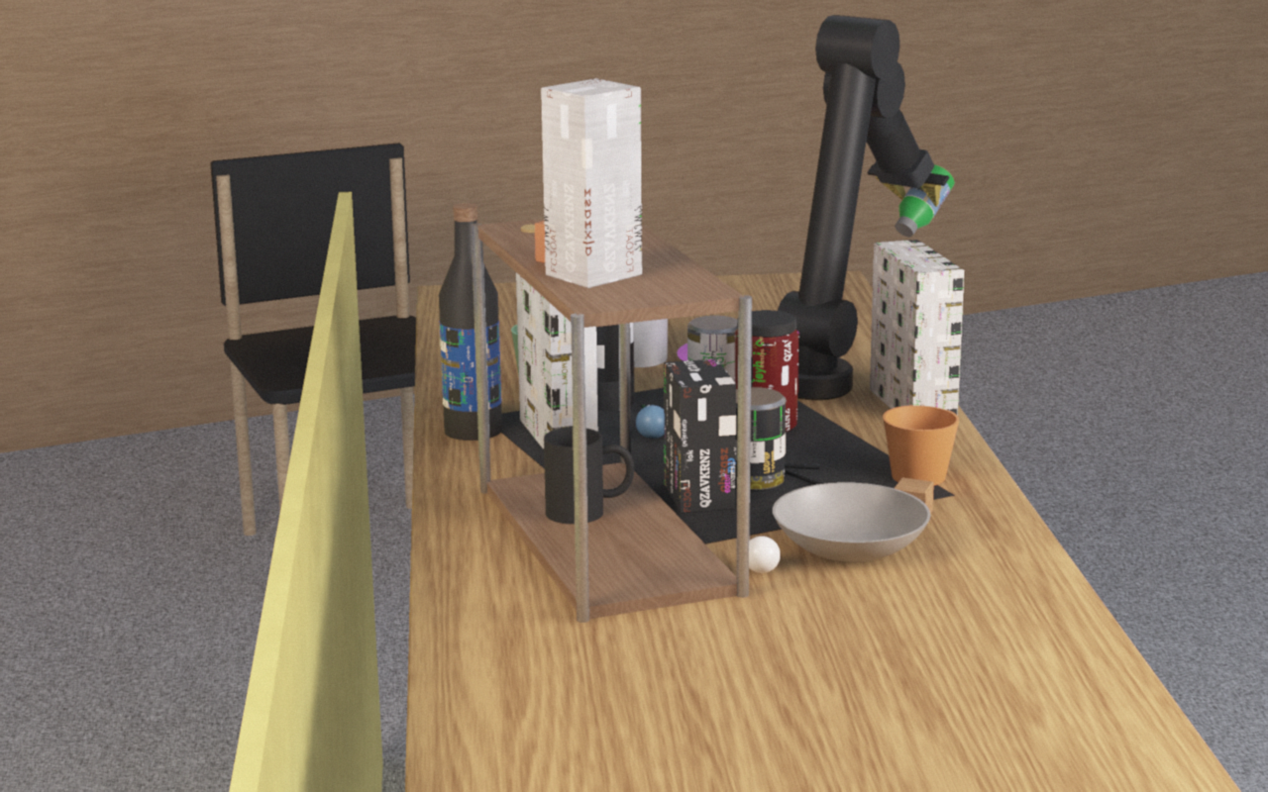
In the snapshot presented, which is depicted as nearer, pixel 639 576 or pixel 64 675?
pixel 639 576

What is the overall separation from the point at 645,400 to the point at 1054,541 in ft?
2.21

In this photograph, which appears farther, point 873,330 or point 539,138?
point 539,138

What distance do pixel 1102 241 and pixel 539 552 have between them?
170.71 inches

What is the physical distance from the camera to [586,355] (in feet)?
8.36

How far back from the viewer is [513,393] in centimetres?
283.2

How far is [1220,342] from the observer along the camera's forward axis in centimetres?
588.7

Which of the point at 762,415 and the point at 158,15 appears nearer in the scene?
the point at 762,415

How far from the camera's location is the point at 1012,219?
241.28 inches

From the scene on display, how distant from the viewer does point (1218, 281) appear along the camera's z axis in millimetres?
6475

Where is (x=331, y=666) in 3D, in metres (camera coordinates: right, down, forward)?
(-0.349, 0.313, 2.377)

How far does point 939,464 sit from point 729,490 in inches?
10.44

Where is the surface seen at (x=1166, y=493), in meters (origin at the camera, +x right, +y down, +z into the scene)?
(1.240, 0.227, 4.799)

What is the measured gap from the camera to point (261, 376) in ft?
13.84

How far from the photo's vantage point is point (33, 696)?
388.3 centimetres

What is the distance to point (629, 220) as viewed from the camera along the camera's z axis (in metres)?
2.14

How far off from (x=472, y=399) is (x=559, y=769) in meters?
0.86
